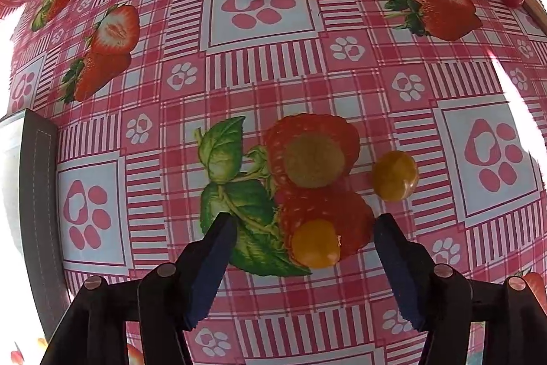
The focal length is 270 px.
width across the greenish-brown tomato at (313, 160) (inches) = 1.0
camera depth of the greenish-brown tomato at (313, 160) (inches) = 4.4
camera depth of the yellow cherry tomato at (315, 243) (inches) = 4.2
